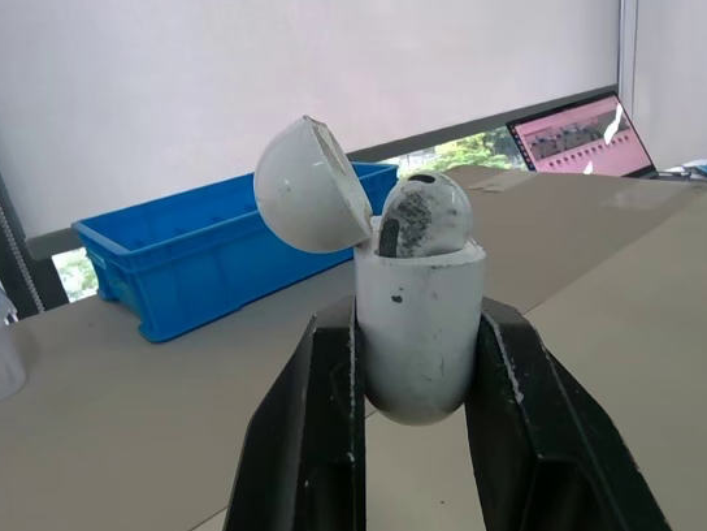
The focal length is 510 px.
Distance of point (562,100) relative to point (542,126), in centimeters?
21.7 cm
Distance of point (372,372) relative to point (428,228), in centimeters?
2.4 cm
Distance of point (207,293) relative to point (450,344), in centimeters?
42.1 cm
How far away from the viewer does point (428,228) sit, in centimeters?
7.3 cm
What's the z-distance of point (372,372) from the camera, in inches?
3.1 in
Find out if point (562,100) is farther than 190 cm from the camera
no
